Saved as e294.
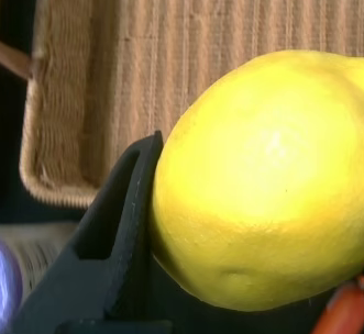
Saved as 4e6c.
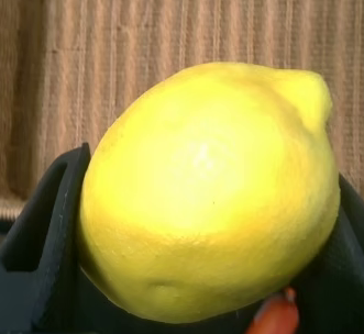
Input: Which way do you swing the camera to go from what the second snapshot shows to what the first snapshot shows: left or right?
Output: left
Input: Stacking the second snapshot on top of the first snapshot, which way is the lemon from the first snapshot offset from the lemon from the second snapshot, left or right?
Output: right
